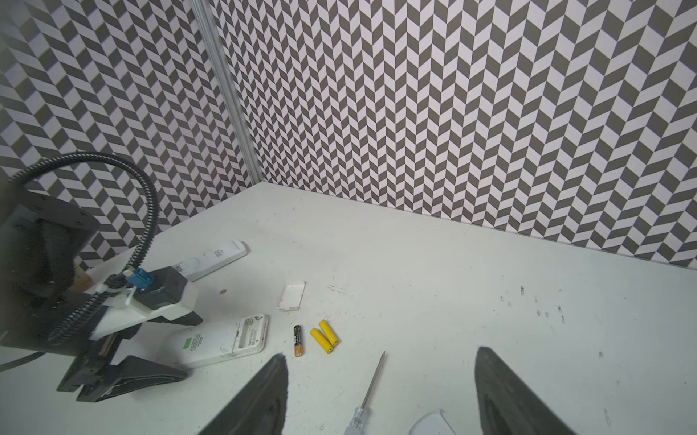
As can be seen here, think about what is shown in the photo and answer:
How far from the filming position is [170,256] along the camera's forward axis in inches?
21.10

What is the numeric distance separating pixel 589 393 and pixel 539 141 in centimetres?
37.4

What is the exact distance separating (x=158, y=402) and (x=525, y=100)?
0.68 m

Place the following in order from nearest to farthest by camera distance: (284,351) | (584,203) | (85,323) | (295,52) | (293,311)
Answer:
(85,323)
(284,351)
(293,311)
(584,203)
(295,52)

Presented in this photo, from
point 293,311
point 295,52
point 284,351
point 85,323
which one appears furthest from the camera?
point 295,52

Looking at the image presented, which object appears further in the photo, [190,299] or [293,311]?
[293,311]

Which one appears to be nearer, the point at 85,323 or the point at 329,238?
the point at 85,323

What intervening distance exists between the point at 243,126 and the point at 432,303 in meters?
0.79

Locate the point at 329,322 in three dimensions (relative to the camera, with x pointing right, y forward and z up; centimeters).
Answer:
(-6.7, 37.4, -13.5)

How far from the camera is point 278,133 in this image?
737 millimetres

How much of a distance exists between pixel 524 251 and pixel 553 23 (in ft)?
1.16

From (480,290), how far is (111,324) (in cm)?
47.9

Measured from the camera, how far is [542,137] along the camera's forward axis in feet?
1.45

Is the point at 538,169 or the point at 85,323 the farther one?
the point at 538,169

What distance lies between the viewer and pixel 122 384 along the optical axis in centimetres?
27.4

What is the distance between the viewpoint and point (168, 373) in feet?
0.98

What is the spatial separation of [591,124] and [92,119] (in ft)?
3.21

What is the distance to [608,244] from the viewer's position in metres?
0.47

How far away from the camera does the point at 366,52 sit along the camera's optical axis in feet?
1.67

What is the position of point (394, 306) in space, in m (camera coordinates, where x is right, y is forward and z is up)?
(0.034, 0.390, -0.117)

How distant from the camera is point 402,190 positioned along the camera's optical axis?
0.62 meters

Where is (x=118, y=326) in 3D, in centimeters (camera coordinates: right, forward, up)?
(-26.9, 25.5, -9.6)

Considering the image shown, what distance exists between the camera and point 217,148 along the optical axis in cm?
76.4
